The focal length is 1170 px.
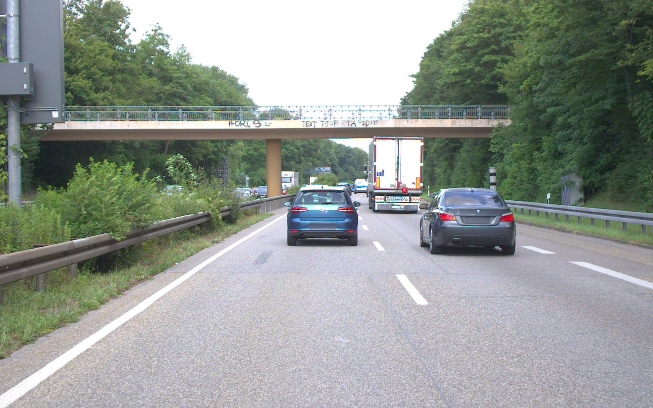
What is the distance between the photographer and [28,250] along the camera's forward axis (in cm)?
1476

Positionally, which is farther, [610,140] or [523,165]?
[523,165]

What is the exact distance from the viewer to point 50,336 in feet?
37.6

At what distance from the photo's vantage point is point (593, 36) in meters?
43.5

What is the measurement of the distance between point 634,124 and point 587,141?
6.45 metres

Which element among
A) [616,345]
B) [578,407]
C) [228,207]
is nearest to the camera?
[578,407]

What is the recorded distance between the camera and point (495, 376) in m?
9.39

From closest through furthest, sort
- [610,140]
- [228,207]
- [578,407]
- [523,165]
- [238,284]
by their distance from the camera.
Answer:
[578,407] < [238,284] < [228,207] < [610,140] < [523,165]

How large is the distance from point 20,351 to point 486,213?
47.6 feet

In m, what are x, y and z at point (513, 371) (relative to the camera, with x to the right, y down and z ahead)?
(1.56, 1.41, 9.61)

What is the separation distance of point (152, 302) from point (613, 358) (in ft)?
21.4

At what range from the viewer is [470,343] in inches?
443

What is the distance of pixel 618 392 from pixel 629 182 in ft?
124

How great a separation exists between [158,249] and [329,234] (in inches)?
194

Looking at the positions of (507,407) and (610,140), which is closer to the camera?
(507,407)

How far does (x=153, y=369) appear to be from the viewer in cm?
951

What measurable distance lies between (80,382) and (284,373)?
1.62 meters

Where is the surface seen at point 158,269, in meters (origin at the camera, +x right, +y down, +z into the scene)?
(-2.76, 1.15, 19.36)

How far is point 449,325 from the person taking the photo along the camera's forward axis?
12.7 metres

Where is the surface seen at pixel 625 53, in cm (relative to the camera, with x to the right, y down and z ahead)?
(1024, -493, 3956)

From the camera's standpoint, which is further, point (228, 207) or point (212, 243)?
point (228, 207)

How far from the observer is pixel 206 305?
14.5 m

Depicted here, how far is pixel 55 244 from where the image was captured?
51.5ft
